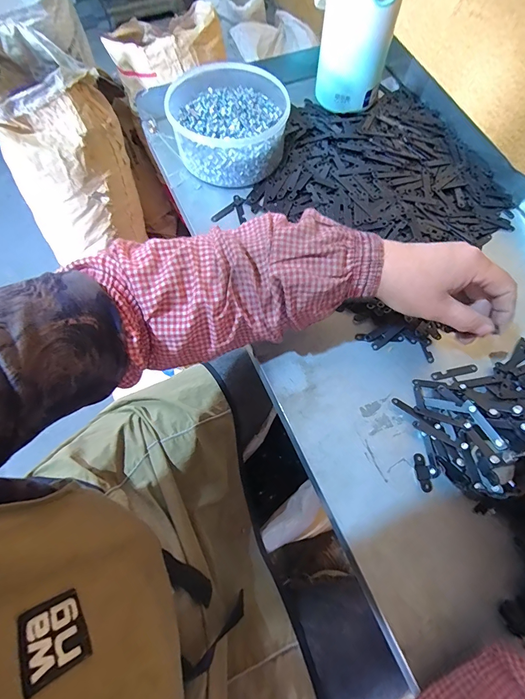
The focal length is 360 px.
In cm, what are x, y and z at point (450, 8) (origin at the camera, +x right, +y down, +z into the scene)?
(64.8, -116.5, 125.6)

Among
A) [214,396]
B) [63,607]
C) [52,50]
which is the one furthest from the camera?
[52,50]

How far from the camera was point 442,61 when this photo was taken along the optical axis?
134.4 cm

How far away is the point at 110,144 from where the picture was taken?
1.066 m

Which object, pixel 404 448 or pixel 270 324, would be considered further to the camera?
pixel 404 448

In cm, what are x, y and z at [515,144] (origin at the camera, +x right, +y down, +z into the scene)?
(84.7, -68.2, 119.2)

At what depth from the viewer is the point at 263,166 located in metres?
0.470

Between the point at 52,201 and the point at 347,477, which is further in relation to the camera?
the point at 52,201

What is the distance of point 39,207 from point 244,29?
4.447 ft

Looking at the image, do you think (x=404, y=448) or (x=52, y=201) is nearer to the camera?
(x=404, y=448)

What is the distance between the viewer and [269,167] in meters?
0.487

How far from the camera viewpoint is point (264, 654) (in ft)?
1.387

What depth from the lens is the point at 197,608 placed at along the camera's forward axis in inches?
15.55

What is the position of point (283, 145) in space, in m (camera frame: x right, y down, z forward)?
(0.030, -0.282, 0.508)

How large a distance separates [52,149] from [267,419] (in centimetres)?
92.3

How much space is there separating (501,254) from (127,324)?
44.2cm

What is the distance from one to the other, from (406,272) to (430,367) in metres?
0.133

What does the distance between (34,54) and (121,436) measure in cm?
123.2

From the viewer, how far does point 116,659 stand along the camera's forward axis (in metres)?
0.215

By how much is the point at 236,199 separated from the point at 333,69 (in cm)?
23.0

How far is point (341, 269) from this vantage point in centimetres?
28.7

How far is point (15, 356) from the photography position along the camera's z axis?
0.689ft

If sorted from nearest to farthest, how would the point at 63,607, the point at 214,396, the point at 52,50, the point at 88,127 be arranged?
the point at 63,607 < the point at 214,396 < the point at 88,127 < the point at 52,50
